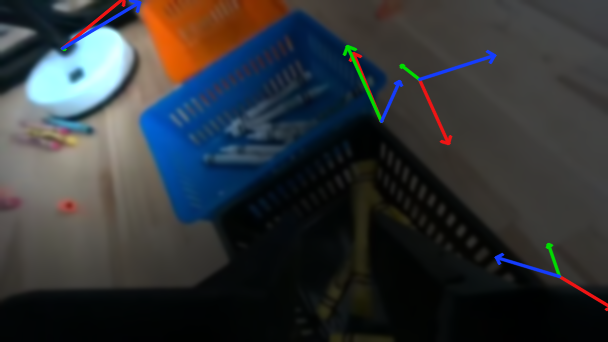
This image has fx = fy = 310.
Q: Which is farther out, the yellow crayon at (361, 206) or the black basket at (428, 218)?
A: The yellow crayon is farther.
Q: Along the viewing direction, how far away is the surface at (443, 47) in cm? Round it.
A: 26 cm.
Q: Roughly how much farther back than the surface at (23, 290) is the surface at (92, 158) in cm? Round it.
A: 6 cm.
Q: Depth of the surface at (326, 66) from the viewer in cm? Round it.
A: Looks like 25 cm.
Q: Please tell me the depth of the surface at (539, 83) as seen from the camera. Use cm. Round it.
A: Looks like 22 cm.
